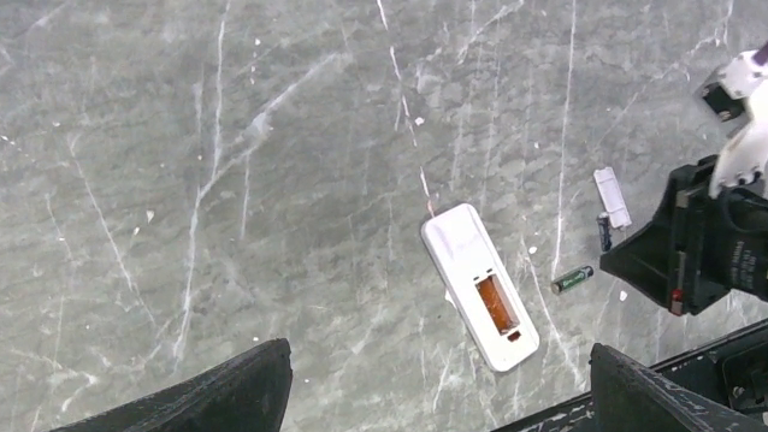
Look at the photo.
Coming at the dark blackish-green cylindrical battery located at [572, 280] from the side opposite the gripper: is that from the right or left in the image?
right
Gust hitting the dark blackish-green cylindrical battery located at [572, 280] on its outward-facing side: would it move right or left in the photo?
left
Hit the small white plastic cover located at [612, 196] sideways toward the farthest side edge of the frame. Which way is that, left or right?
left
